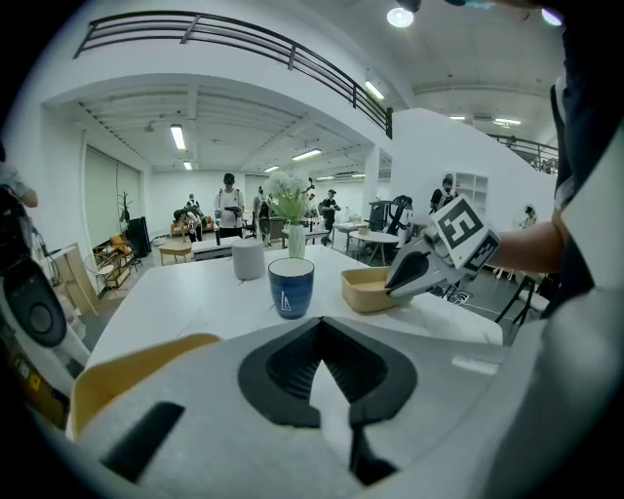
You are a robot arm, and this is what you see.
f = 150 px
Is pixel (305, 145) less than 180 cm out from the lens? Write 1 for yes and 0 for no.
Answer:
0
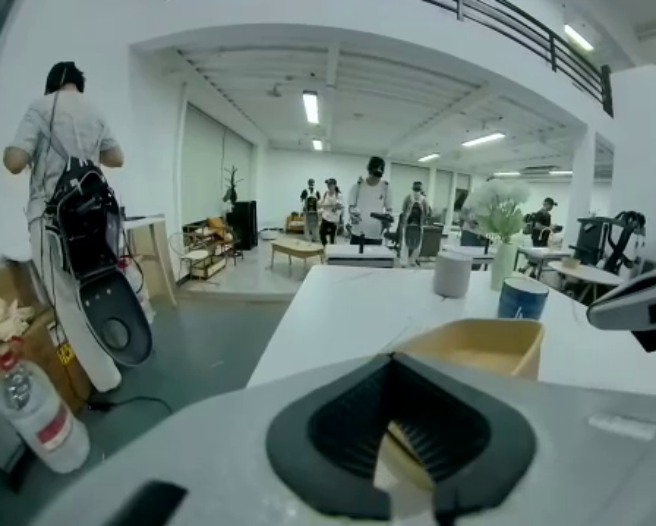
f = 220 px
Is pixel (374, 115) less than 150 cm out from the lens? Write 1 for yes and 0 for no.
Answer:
0
